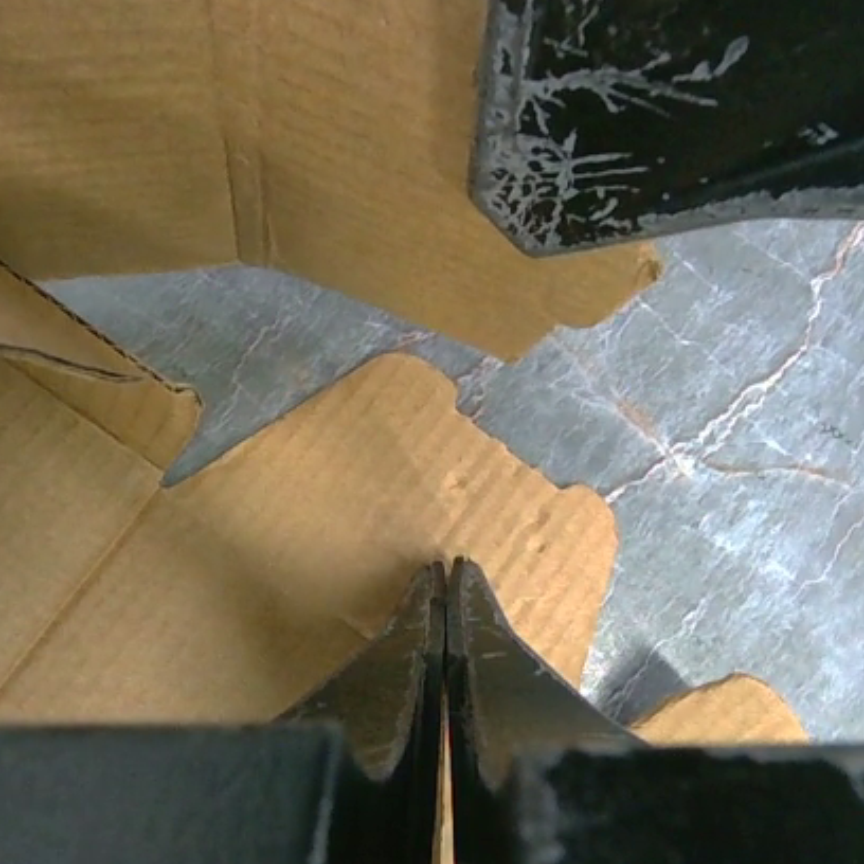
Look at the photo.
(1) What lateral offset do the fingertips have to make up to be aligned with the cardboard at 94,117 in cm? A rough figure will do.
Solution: Left: 4 centimetres
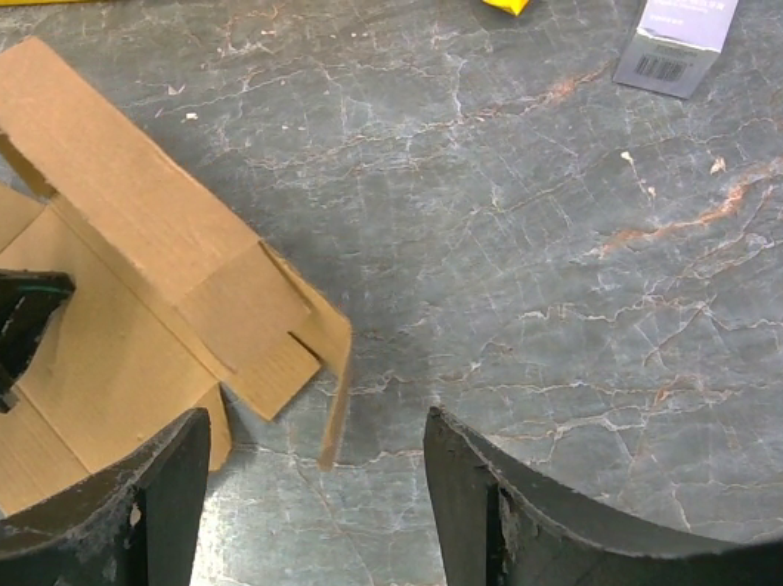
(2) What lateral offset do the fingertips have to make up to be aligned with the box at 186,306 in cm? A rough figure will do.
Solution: Left: 5 centimetres
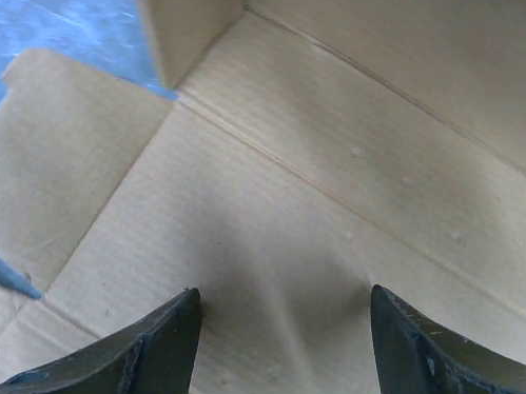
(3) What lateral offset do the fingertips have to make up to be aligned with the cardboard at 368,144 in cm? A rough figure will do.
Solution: Right: 3 centimetres
